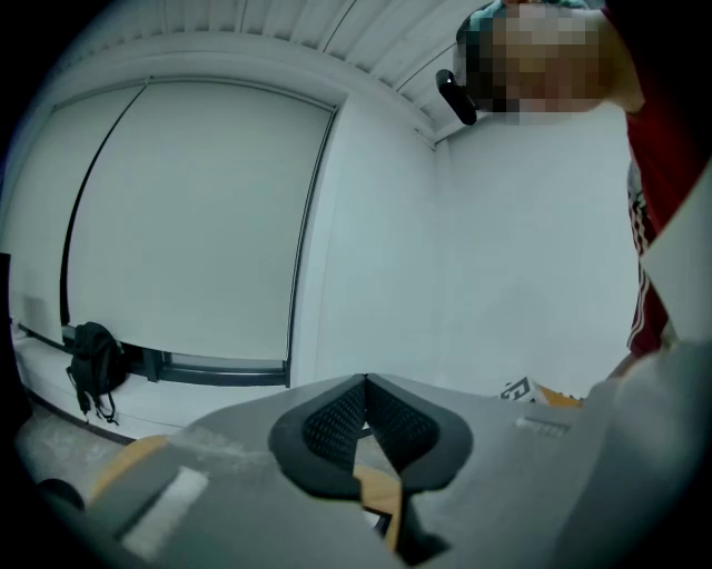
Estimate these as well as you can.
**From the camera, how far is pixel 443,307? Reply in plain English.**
Along the camera's viewing axis, pixel 443,307 is 126 centimeters out.

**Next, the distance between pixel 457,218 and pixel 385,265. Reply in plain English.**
The estimated distance from pixel 385,265 to pixel 457,218 is 79 centimeters.

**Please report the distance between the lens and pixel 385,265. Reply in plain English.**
The distance between the lens and pixel 385,265 is 103 centimeters.

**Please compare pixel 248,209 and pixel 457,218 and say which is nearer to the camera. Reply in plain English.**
In the comparison between pixel 248,209 and pixel 457,218, the closer to the camera is pixel 248,209.

